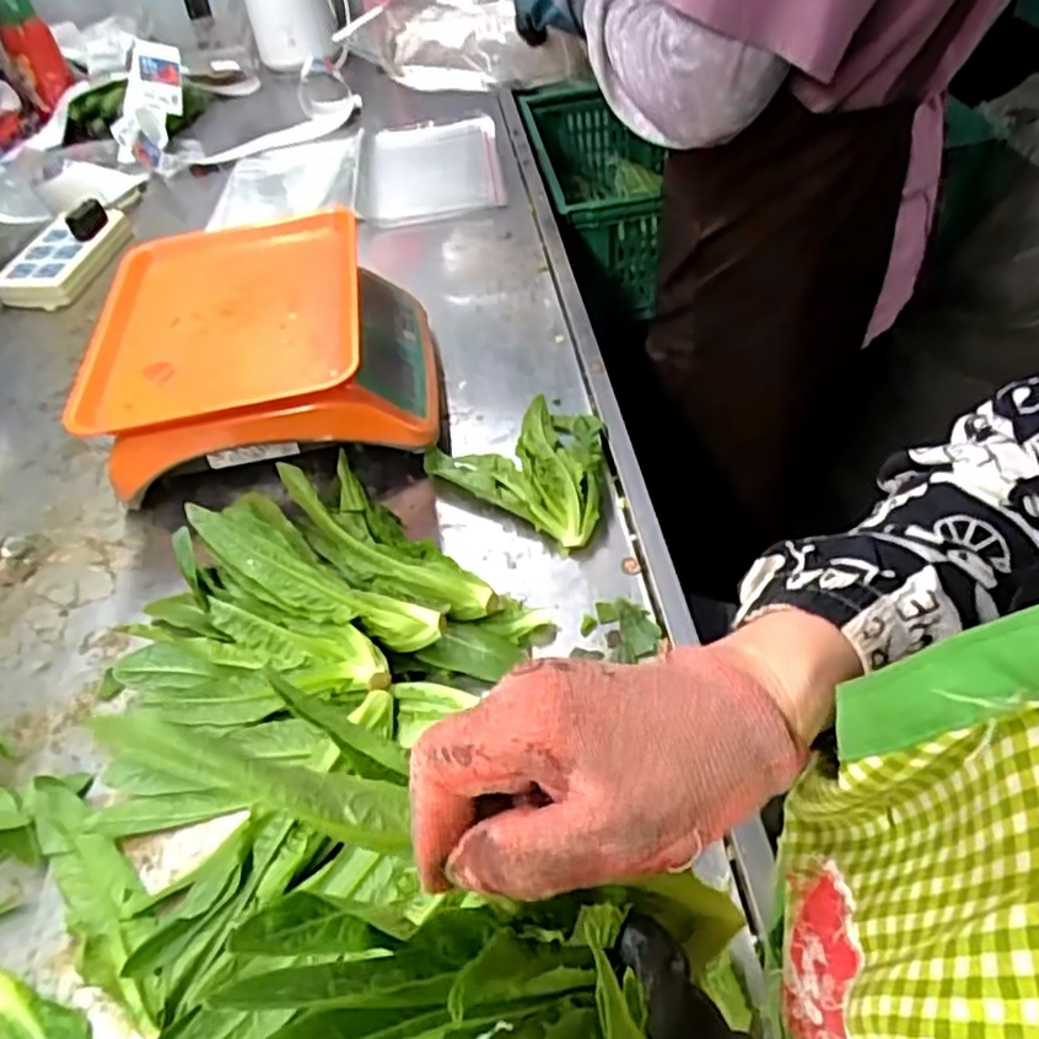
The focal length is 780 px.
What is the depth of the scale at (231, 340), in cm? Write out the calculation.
Edge pixels: (62, 413), (434, 340)
Physical size ≈ 35.5 cm
Apparent size = √((434 − 62)² + (413 − 340)²) = 379 px
Distance = focal length × physical size / apparent size = 780 × 35.5 / 379 = 73.1 cm
